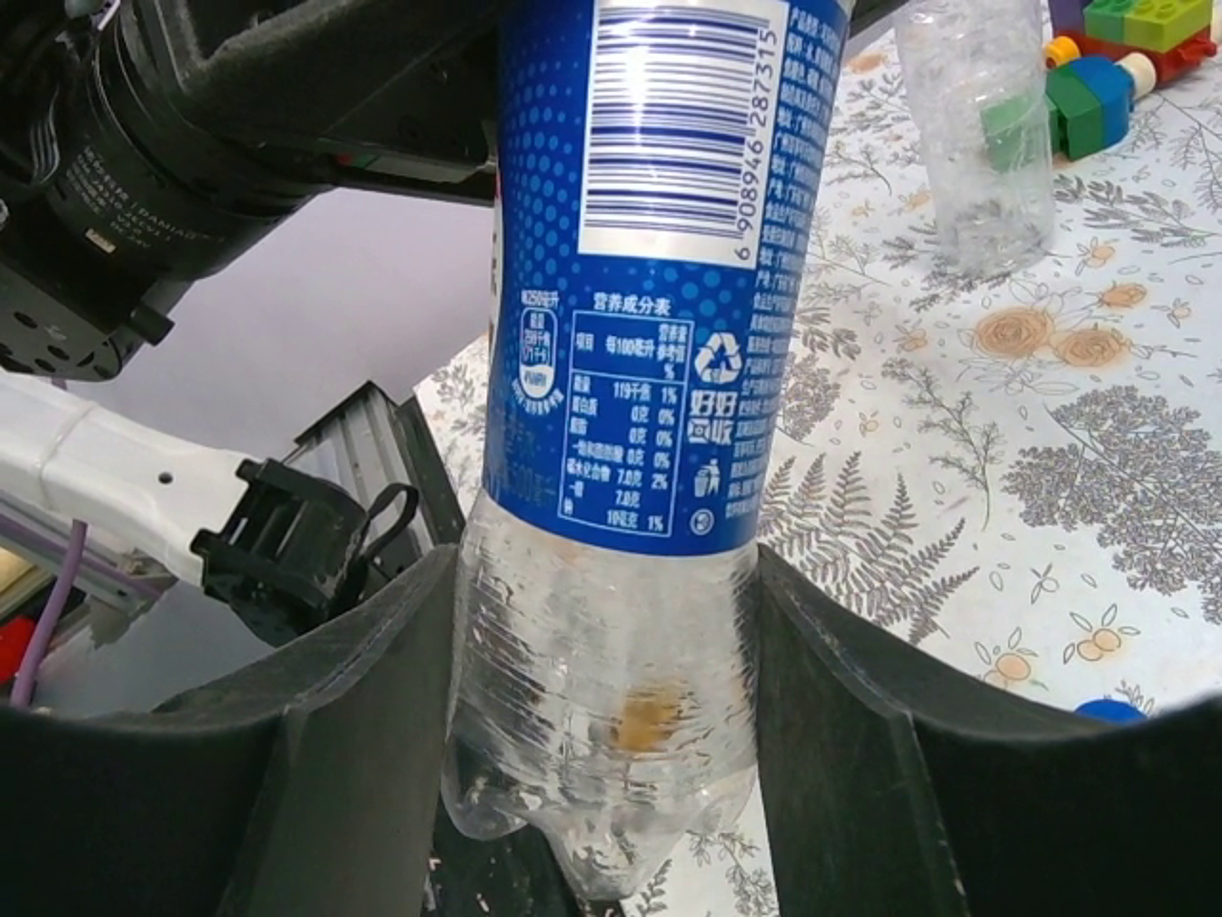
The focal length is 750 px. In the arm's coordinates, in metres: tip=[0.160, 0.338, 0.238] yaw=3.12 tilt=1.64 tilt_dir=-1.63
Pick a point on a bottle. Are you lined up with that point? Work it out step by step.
Bottle: at (663, 125)
Spot straight below the gripper: (604, 563)
Error right in the picture ≈ 0.045 m
Error up in the picture ≈ 0.008 m
Picture right, in the arm's axes = (cos(yaw), sin(yaw)) = (cos(3.12), sin(3.12)) = (-1.000, 0.022)
Picture up, in the arm's axes = (-sin(yaw), cos(yaw)) = (-0.022, -1.000)
Move = error right × picture right + error up × picture up = 0.045 × (-1.000, 0.022) + 0.008 × (-0.022, -1.000) = (-0.045, -0.007) m
Goal = tip + move = (0.160, 0.338) + (-0.045, -0.007) = (0.115, 0.331) m
Length of the move = √((-0.045)² + (-0.007)²) = 0.046 m
Lined up (within 0.02 m)? 0.046 ≥ 0.02, so no
